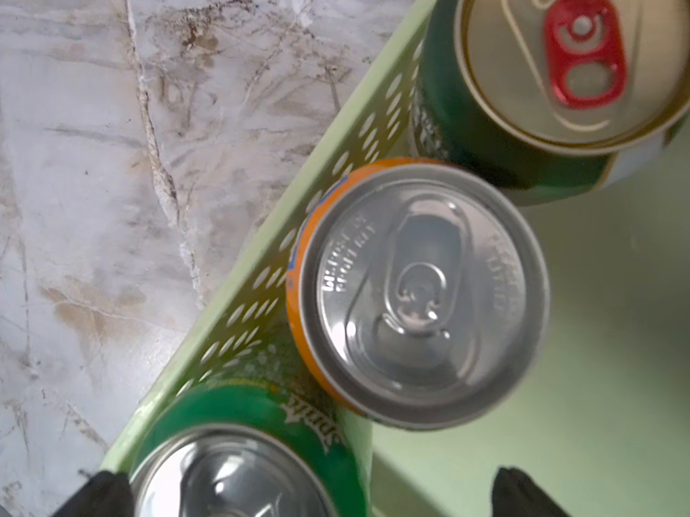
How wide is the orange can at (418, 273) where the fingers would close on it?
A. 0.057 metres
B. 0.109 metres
A
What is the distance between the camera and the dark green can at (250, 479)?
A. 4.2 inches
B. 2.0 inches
A
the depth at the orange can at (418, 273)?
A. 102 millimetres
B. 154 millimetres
A
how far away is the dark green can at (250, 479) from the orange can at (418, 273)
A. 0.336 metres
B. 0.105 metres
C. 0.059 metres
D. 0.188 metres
C
